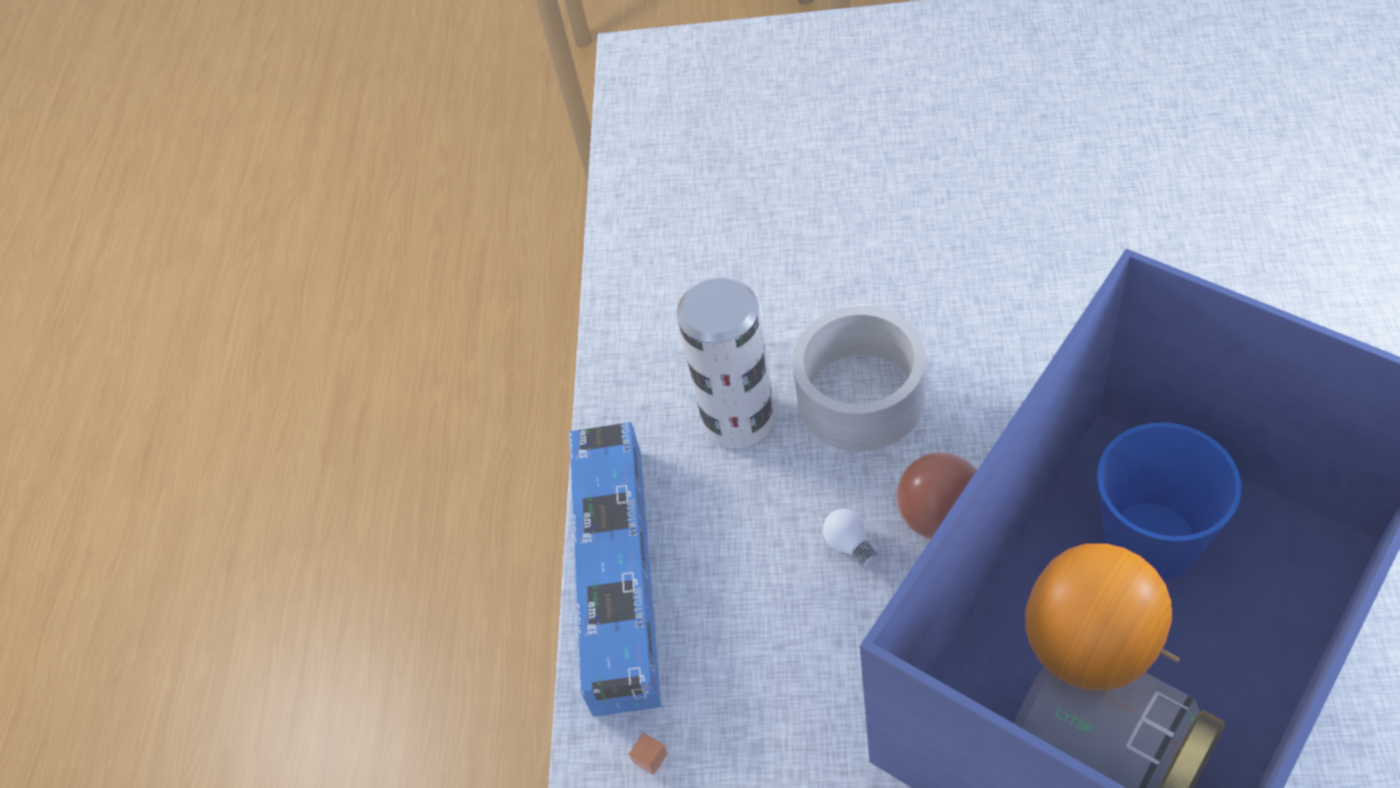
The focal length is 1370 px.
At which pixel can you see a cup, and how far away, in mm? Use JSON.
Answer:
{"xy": [1166, 494], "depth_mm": 884}

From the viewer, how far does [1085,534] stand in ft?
2.93

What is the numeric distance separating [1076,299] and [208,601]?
4.080 feet

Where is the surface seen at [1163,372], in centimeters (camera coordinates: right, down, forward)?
(29.5, -1.4, 86.8)

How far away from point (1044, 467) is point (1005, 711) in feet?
0.51

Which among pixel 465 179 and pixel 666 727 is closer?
pixel 666 727

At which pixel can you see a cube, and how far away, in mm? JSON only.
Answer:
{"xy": [648, 753], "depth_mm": 833}

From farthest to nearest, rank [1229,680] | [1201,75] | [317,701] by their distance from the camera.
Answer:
[317,701]
[1201,75]
[1229,680]

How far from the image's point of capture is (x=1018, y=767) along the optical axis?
0.68m

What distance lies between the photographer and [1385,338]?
0.95 m

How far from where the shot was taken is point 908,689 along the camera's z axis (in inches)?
27.34

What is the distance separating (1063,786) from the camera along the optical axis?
0.67m

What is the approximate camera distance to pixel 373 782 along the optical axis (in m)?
1.60

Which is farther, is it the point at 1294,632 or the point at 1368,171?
the point at 1368,171

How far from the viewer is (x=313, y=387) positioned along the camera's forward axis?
1954 millimetres

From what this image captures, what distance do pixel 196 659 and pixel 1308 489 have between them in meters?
1.36

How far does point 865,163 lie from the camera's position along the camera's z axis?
1108 millimetres

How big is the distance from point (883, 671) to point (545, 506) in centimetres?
113.2

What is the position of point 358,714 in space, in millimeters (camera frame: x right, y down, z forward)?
(-414, 389, 1656)
